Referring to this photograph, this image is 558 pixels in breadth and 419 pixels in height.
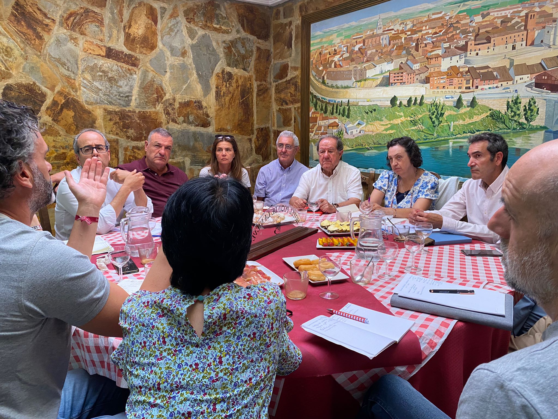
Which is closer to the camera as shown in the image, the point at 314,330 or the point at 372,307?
the point at 314,330

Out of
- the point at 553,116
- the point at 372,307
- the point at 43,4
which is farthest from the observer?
the point at 43,4

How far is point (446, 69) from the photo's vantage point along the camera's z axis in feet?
11.3

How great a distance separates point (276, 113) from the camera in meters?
5.23

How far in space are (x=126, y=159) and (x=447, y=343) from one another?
3.91 meters

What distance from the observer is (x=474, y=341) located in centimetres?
129

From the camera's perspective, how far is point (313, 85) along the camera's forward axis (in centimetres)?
468

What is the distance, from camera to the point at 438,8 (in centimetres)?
343

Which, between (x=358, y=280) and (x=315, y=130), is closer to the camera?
(x=358, y=280)

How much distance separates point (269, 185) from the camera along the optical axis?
423cm

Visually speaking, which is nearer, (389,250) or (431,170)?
(389,250)

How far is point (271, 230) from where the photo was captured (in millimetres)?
2418

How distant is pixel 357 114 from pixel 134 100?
8.39 ft

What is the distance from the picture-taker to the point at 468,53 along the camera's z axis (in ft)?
10.8

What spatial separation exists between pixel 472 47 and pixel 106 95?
3665 millimetres

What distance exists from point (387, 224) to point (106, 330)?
1749 mm

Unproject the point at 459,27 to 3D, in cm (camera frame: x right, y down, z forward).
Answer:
(163, -164, 331)

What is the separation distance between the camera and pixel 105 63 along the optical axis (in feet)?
12.9

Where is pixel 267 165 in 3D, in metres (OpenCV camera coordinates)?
(-0.13, -0.51, 4.25)

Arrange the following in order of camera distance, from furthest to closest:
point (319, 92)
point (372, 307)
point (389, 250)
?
1. point (319, 92)
2. point (389, 250)
3. point (372, 307)

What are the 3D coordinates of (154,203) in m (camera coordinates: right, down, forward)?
(-1.15, -0.06, 3.40)

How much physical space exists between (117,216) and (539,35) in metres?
3.41

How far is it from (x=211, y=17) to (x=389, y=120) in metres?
2.53
